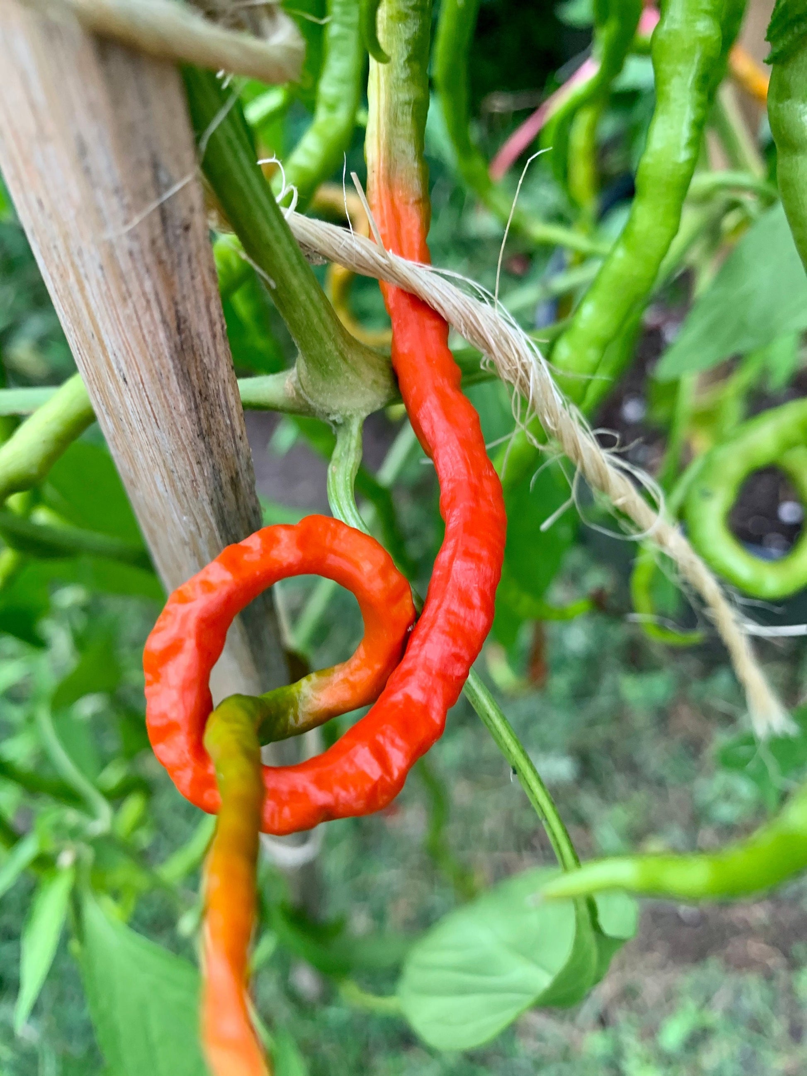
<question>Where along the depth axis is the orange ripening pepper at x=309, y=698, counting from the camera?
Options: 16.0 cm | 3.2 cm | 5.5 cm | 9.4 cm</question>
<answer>16.0 cm</answer>
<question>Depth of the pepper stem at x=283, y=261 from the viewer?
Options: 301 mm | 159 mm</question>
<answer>159 mm</answer>
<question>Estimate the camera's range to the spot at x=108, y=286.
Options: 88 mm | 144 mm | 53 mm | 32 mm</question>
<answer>144 mm</answer>
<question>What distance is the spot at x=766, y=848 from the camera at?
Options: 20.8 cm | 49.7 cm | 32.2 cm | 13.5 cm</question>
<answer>13.5 cm</answer>
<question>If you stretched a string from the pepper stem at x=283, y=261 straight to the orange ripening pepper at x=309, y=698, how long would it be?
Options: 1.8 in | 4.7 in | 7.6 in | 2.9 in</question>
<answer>2.9 in</answer>
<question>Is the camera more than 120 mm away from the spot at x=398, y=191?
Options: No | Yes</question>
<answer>Yes</answer>
